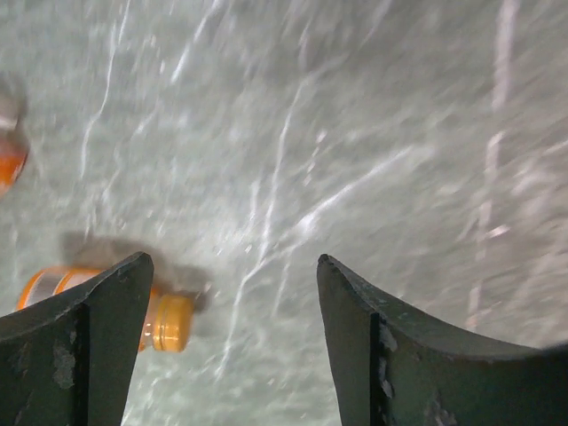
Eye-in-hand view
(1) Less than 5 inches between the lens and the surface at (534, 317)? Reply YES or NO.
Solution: NO.
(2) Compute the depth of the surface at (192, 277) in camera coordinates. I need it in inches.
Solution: It's roughly 11.6 inches from the lens.
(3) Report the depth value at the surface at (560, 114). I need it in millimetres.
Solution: Maybe 229 millimetres.
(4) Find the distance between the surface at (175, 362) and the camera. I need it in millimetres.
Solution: That's 330 millimetres.
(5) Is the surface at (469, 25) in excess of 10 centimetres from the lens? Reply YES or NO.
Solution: YES.
